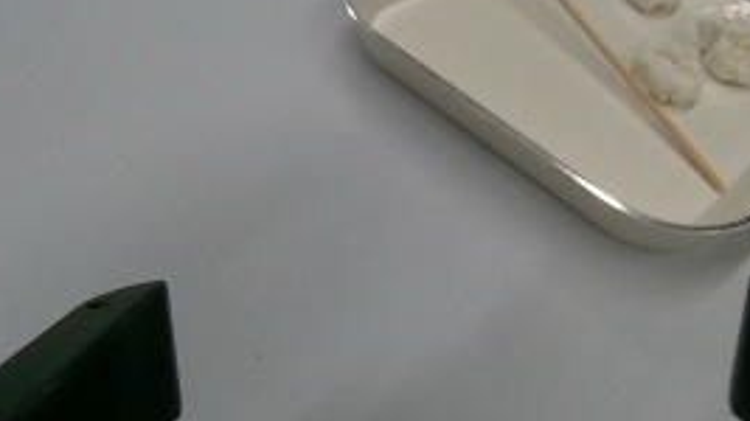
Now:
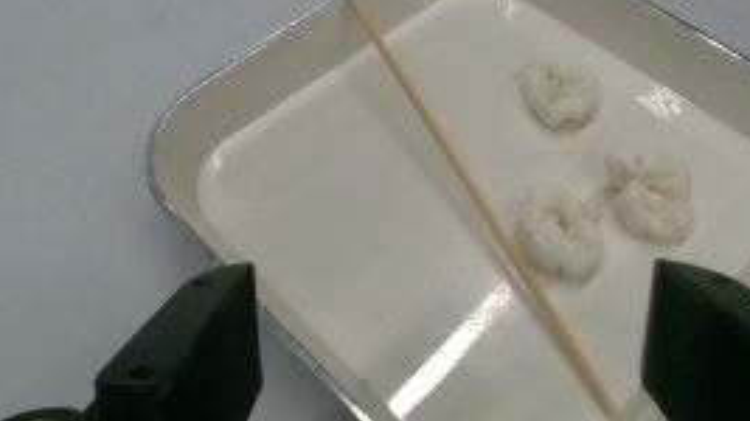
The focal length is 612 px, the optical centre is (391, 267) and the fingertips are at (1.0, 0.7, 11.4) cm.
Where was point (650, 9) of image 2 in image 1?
out of view
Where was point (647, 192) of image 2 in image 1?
[733, 46]
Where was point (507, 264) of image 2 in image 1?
[627, 93]
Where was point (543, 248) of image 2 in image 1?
[659, 75]
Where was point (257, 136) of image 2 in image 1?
[415, 5]
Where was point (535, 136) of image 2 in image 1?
[634, 18]
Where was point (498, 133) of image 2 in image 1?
[606, 13]
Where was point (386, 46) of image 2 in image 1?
out of view
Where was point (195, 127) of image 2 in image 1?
out of view
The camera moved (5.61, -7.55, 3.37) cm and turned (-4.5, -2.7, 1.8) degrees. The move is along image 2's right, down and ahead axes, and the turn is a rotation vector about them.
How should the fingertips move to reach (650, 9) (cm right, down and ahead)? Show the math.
Same point in image 1: out of view, so can't triangulate
Depth ≈ 18.6 cm
Right of the camera = (x - centre x) · depth / focal length = (650 - 391) · 18.6 / 612 = 7.9 cm
Down from the camera = (y - centre y) · depth / focal length = (9 - 267) · 18.6 / 612 = -7.8 cm
From the fingertips = (right, down, depth) - fingertips = (7.9, -7.8, 18.6) - (1.0, 0.7, 11.4) = (6.9, -8.5, 7.2) cm
Is that point where the fingertips would close? no
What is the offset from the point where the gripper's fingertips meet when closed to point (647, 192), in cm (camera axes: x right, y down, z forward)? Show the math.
Same point in image 1: (733, 46)
Lens distortion: small
Without the rotation = (733, 46) rotated by (4.5, 2.7, -1.8) degrees = (776, -29)
Disparity in y = -29 - 192 = -221 px
Pixels from centre = -29 - 267 = -296 px
Depth = (focal length · move down - pixels from centre · move ahead) / disparity = (612 · (-7.55) - (-296) · 3.37) / (-221) = (-4620.6 - (-997.52)) / (-221) = -3623.08 / (-221) = 16.4 cm
Right of the camera = (x - centre x) · depth / focal length = (647 - 391) · 16.4 / 612 = 6.9 cm
Down from the camera = (y - centre y) · depth / focal length = (192 - 267) · 16.4 / 612 = -2.0 cm
From the fingertips = (right, down, depth) - fingertips = (6.9, -2.0, 16.4) - (1.0, 0.7, 11.4) = (5.9, -2.7, 5.0) cm
Is that point where the fingertips would close? no
